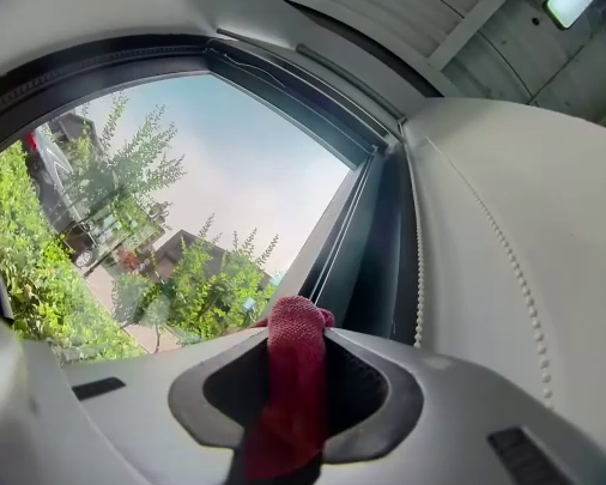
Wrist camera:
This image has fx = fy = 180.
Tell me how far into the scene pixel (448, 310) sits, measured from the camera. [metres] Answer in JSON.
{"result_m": 0.108}
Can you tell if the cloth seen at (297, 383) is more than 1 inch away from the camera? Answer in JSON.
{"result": true}
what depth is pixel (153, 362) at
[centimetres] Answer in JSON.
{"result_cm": 4.9}
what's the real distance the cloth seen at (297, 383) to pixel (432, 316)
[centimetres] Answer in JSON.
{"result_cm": 11.1}
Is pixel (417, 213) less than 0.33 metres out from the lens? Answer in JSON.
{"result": true}
